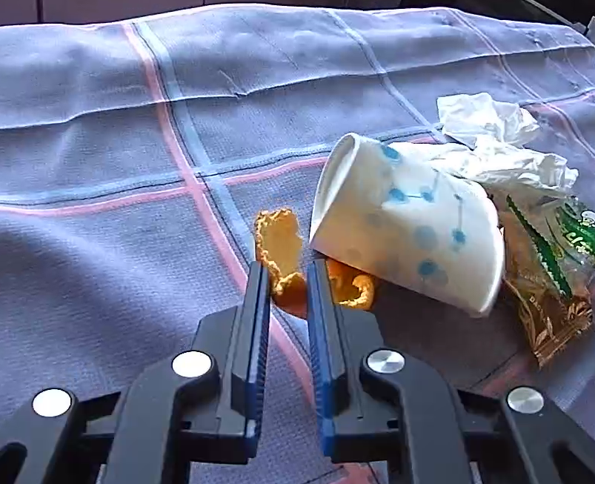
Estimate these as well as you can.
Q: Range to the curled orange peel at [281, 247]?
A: Looks like 14.5 centimetres.
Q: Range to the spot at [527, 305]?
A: Looks like 19.6 centimetres.
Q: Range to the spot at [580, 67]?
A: Looks like 45.3 centimetres.
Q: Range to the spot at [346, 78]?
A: Looks like 29.4 centimetres.
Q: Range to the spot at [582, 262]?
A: Looks like 20.2 centimetres.
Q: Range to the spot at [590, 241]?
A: Looks like 20.2 centimetres.
